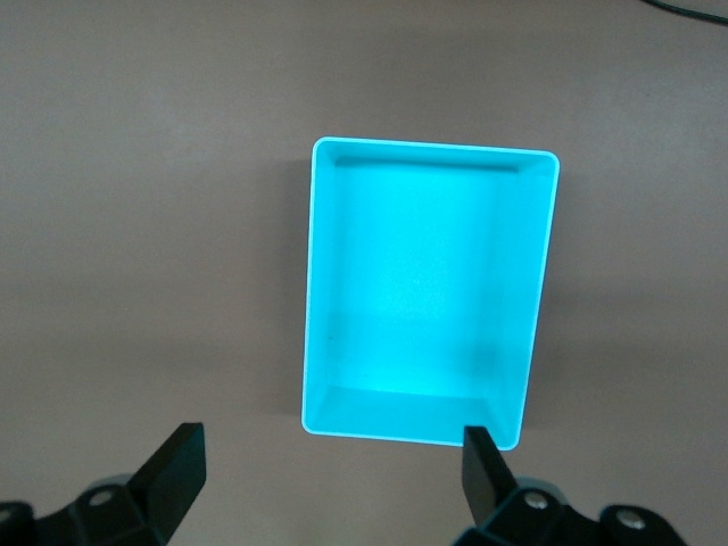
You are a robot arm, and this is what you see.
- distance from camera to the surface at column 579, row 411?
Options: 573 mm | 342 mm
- 573 mm
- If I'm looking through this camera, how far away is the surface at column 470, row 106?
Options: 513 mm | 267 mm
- 513 mm
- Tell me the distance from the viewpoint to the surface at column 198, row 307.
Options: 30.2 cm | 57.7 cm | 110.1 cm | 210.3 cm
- 57.7 cm
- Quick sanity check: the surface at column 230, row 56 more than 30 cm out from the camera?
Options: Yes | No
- Yes
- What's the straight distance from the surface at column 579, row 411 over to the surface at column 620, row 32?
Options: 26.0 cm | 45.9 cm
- 45.9 cm
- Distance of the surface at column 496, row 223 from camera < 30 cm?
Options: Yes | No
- No
